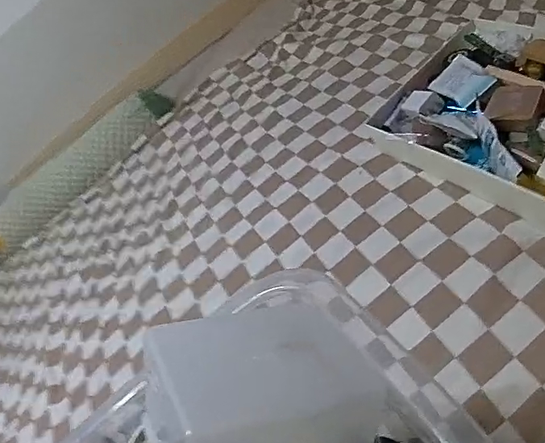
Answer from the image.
quick q: the surface at column 217, row 131 under 500 mm from the cam? Yes or no?

no

What is the distance between the camera and the surface at column 31, row 140 in mm? Roughly is fine.

1153 mm

Which one is less deep in the scene, the surface at column 316, row 227 or the surface at column 293, row 293?

the surface at column 293, row 293

what depth is the surface at column 478, row 25 at
[mm] Roughly is fine.

638 mm

Let me know the depth of the surface at column 126, row 95. [mm] Roughly is fine.

1199 mm

Distance between the surface at column 217, row 131 and the surface at column 31, row 140 please
[mm] Roughly is fine.

549 mm

i need the depth for the surface at column 247, row 219
[mm] Roughly is fine.

693 mm

